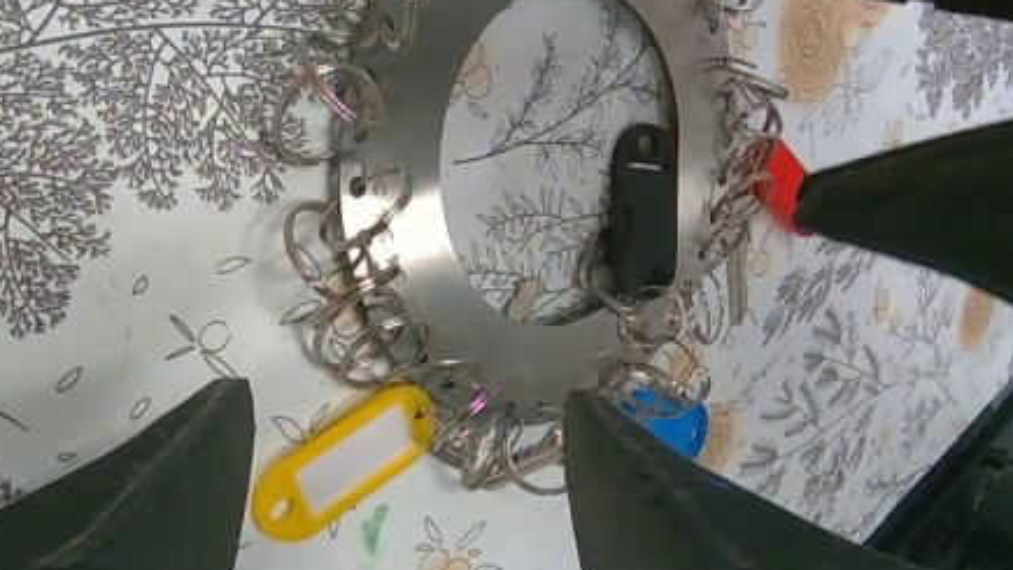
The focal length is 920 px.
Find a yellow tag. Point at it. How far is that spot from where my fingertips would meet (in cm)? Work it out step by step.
Where the fingertips would meet: pixel (404, 407), depth: about 14.9 cm
Yellow tag: pixel (324, 475), depth: about 20.4 cm
Forward = object depth - fingertip depth = 20.4 - 14.9 = 5.5 cm
Right of the fingertips: about -1.8 cm
Down from the fingertips: about 2.2 cm
Distance = sqrt(forward^2 + right^2 + down^2) = sqrt(5.5^2 + (-1.8)^2 + 2.2^2) = 6.2 cm
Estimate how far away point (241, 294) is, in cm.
18.5
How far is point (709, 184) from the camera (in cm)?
27.1
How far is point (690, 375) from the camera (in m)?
0.29
